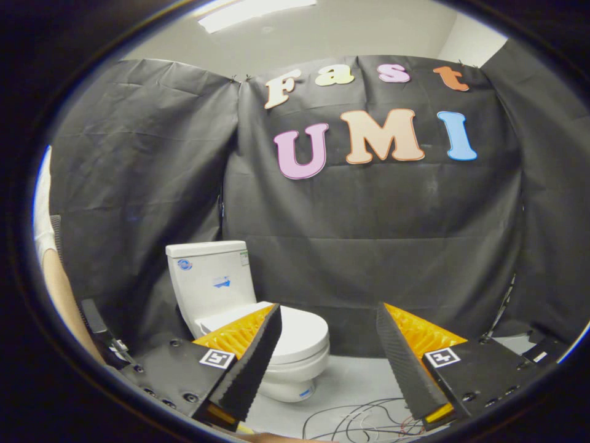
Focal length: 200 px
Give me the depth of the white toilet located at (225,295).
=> It's roughly 758 mm from the lens.
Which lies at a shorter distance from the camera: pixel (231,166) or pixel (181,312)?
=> Pixel (181,312) is closest.
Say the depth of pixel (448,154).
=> 647 mm or so.
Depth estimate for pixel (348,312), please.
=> That's 836 mm.
